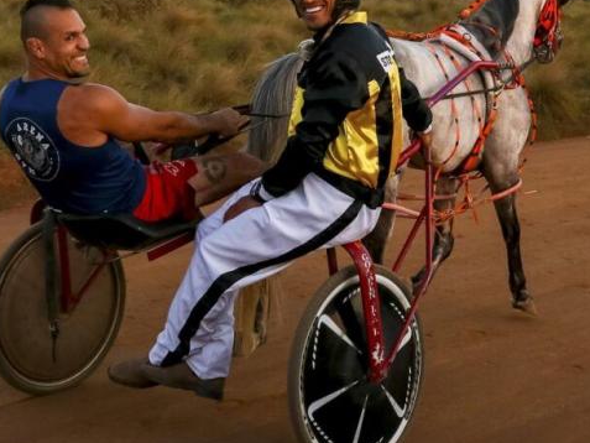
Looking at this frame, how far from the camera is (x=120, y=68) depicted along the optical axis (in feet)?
47.2

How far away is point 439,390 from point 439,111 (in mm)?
1394

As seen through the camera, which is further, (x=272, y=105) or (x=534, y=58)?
(x=534, y=58)

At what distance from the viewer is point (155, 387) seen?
5.37 meters

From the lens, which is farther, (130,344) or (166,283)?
(166,283)

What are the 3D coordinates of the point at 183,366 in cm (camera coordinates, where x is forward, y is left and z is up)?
(442, 42, -55)

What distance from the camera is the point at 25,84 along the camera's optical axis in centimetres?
442

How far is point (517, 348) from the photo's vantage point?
6.10 m

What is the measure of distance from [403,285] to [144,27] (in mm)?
15246

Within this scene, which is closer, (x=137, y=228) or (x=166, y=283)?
(x=137, y=228)

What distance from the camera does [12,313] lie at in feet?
16.3

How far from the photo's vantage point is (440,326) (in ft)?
21.2

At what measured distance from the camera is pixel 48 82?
4.38m

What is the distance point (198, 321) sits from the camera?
167 inches

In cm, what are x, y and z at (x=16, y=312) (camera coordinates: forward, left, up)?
(498, 119, -39)

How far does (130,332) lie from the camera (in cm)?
621

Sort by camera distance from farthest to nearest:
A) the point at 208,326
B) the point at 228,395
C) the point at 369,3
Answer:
the point at 369,3
the point at 228,395
the point at 208,326

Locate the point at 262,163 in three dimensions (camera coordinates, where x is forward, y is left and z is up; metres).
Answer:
(4.85, 0.13, 0.24)

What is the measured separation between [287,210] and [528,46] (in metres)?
3.29

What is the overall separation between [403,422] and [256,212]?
1.05 metres

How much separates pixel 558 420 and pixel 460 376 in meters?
0.69

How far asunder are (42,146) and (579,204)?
20.5 feet

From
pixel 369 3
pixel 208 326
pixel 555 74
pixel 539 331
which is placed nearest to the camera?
pixel 208 326
